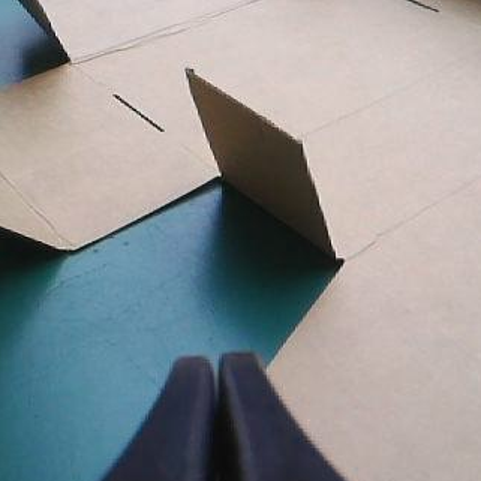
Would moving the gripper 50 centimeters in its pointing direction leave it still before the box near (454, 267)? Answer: No.
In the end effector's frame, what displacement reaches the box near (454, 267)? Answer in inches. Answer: right 5.0, then down 3.5, then forward 9.6
